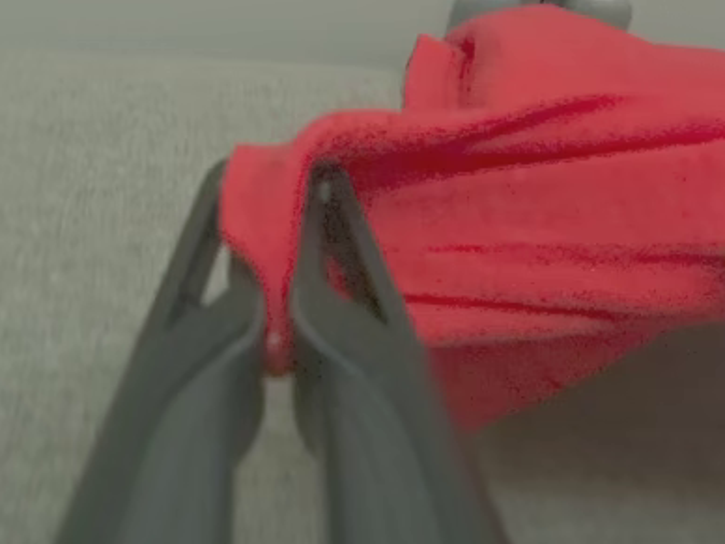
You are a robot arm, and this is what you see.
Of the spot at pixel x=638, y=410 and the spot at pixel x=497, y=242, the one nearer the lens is the spot at pixel x=497, y=242.
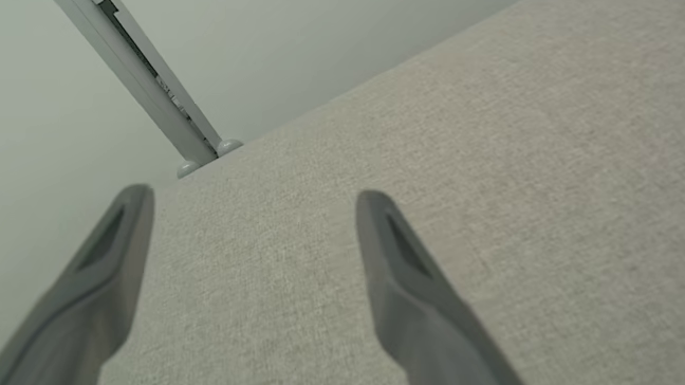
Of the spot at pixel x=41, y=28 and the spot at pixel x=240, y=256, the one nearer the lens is the spot at pixel x=240, y=256.
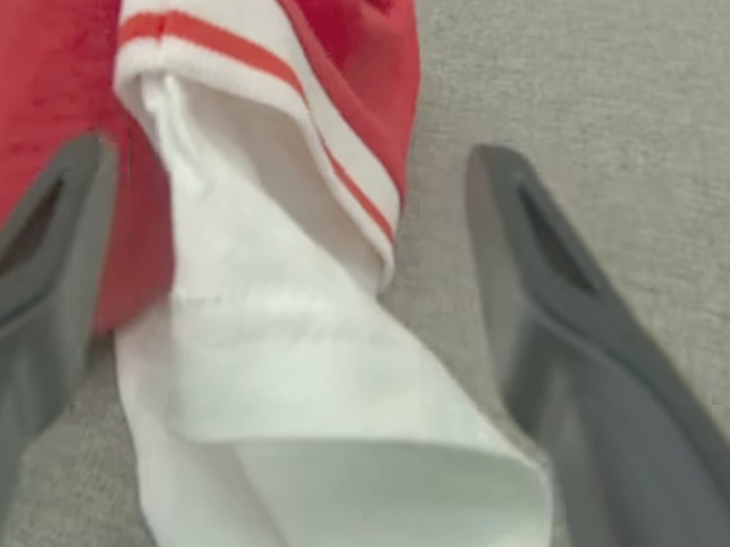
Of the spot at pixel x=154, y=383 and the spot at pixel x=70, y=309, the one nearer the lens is the spot at pixel x=70, y=309.
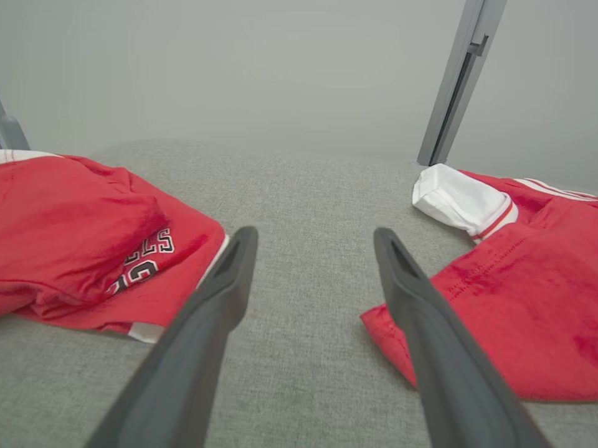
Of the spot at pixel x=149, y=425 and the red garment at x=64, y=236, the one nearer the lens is the spot at pixel x=149, y=425.
